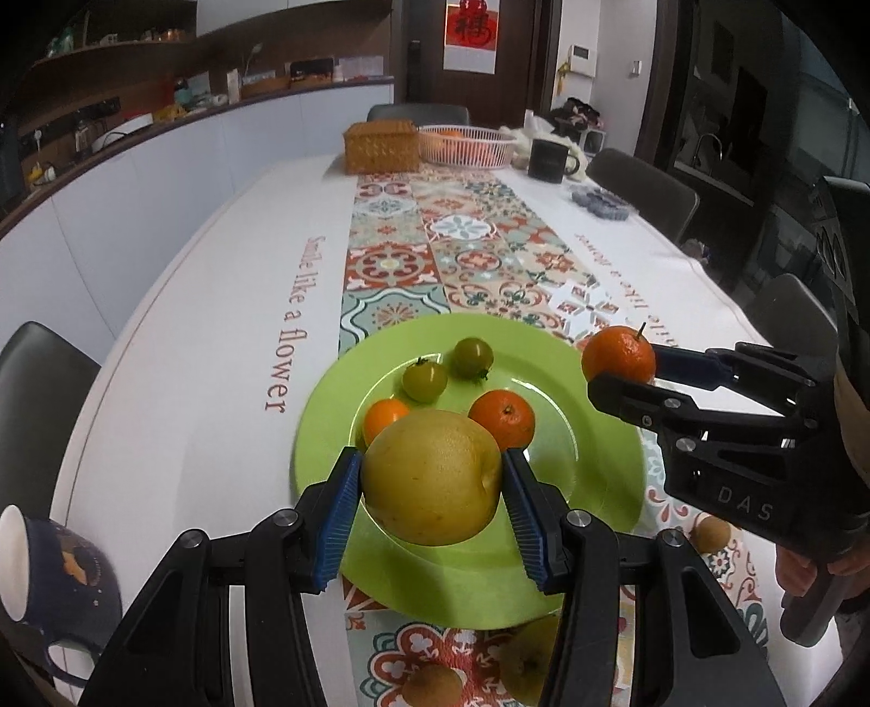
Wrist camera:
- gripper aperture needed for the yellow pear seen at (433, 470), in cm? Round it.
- 5 centimetres
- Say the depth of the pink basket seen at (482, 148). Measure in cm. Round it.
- 61 centimetres
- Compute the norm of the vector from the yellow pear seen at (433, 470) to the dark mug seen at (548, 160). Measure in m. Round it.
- 0.75 metres
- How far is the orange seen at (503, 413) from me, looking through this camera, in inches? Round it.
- 7 inches
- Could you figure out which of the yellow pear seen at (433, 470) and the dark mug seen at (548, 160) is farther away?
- the dark mug
